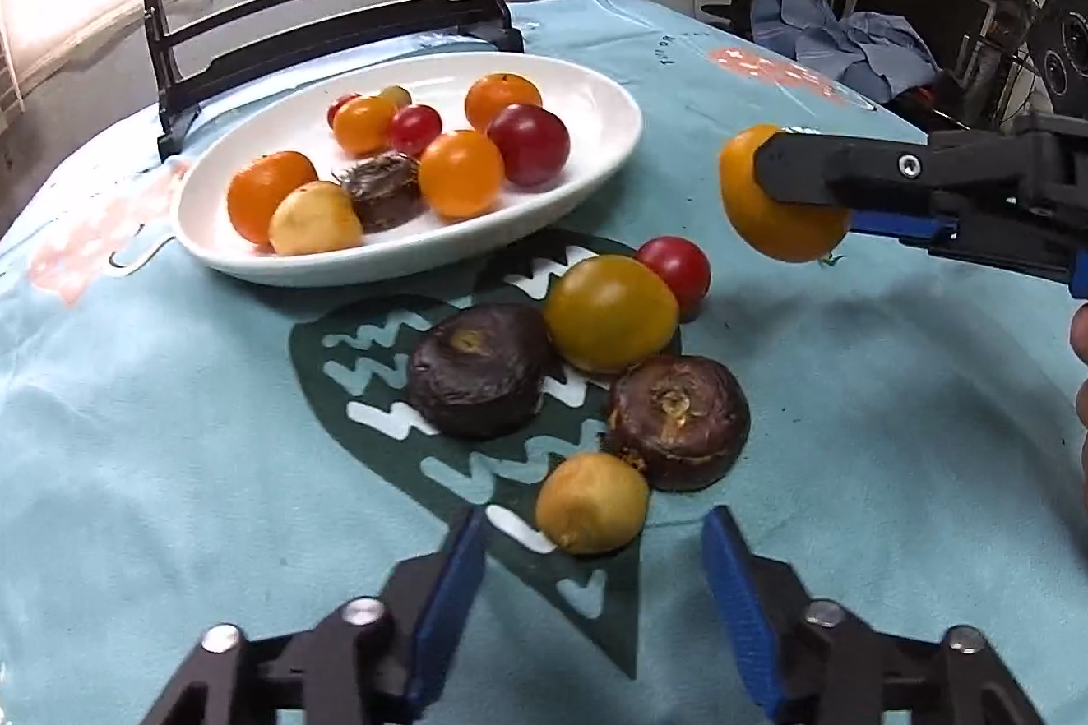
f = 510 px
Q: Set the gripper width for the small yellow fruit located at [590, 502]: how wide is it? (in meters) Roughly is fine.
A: Around 0.03 meters
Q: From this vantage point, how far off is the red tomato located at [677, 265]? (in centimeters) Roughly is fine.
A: Around 17 centimeters
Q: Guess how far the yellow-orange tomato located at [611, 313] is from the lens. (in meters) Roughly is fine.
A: Around 0.15 meters
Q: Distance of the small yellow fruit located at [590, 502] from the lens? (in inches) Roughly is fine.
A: Around 5 inches
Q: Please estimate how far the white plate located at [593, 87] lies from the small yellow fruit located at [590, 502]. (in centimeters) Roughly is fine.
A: Around 26 centimeters
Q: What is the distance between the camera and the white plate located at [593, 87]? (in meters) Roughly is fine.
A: Around 0.27 meters
